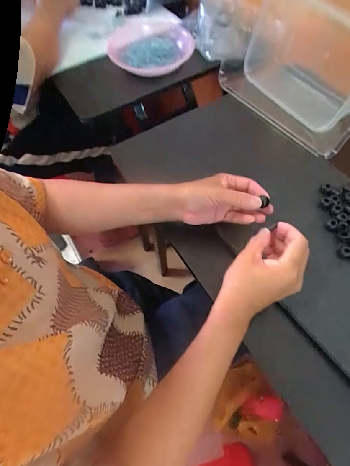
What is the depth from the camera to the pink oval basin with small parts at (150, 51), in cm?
67.1
